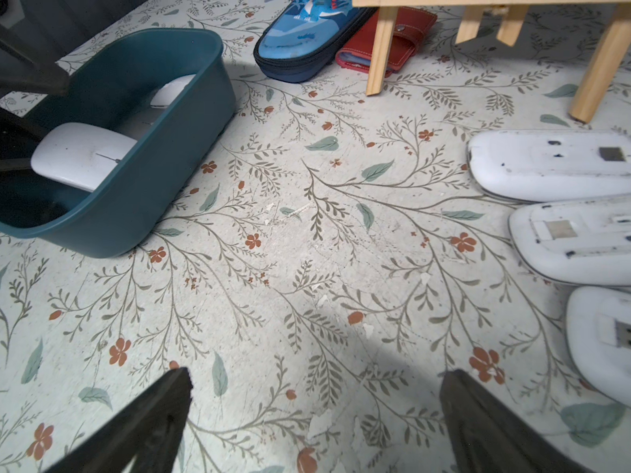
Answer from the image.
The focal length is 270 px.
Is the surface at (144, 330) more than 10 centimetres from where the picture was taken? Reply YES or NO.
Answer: YES
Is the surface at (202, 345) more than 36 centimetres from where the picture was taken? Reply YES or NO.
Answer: NO
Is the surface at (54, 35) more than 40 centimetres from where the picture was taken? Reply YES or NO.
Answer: YES
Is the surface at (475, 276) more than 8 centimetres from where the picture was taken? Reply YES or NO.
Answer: YES
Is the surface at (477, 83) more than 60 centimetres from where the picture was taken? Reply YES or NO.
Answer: NO
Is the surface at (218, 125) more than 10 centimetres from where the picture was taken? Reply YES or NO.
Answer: YES
